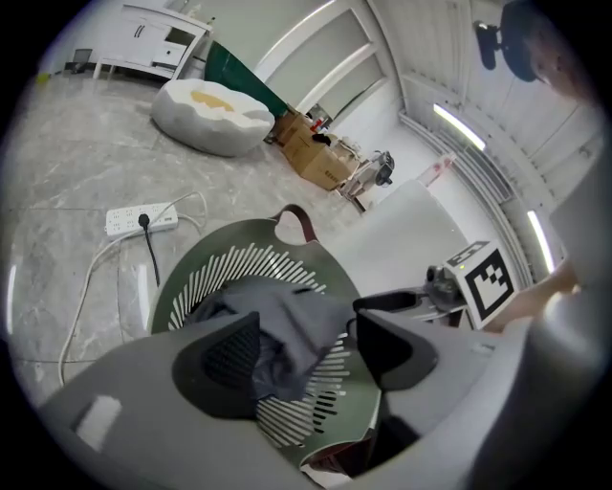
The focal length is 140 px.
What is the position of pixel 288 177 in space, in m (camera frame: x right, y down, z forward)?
(-0.203, -0.612, 1.272)

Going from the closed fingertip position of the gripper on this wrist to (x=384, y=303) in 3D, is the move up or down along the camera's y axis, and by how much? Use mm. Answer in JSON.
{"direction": "down", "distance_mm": 38}

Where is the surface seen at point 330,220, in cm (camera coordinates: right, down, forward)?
(19.7, -21.4, 137.2)

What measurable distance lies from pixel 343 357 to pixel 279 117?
2.450 m

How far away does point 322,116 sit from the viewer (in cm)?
238.1

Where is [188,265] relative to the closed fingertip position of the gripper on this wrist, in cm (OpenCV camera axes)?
(-14.9, -2.7, 2.8)

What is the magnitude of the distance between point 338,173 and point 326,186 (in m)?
0.236

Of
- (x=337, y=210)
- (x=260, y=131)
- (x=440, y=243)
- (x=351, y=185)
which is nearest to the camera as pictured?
(x=440, y=243)

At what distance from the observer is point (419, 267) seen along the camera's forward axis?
295 millimetres

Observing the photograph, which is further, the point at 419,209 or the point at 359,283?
the point at 359,283

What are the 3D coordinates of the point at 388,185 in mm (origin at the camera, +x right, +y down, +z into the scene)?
(1971, -1445, 3211)

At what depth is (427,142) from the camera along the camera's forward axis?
2.490 meters

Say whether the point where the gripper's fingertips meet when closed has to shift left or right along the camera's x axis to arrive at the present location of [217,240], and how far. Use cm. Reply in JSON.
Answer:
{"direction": "left", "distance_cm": 12.9}

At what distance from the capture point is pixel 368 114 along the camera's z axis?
2412 mm

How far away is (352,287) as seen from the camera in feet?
0.966

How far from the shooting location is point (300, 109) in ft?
6.517

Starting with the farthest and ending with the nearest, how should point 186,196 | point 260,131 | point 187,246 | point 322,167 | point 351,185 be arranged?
point 351,185 > point 322,167 > point 260,131 > point 186,196 > point 187,246

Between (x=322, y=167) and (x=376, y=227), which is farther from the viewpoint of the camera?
(x=322, y=167)

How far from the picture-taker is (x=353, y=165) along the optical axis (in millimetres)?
1769

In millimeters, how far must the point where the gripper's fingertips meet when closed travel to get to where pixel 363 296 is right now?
320

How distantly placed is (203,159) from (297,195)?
74.2cm

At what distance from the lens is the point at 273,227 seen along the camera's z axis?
24.3 centimetres

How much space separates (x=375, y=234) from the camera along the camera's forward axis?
371 millimetres

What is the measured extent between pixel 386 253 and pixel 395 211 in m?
0.110

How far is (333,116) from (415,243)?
133.93 inches

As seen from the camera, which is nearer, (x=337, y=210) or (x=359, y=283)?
(x=359, y=283)

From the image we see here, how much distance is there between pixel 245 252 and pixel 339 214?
1.613 metres
